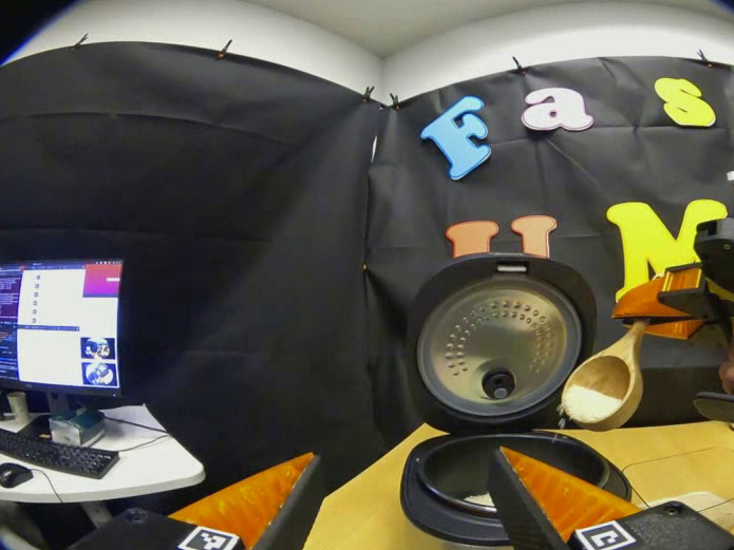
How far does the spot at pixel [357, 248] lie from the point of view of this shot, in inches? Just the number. 42.1
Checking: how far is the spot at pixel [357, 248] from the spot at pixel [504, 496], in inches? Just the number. 39.2
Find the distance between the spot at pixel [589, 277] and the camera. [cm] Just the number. 67.4
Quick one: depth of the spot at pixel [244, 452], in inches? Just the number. 29.9
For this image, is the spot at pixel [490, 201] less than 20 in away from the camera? No.
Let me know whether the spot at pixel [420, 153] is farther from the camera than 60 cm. Yes.
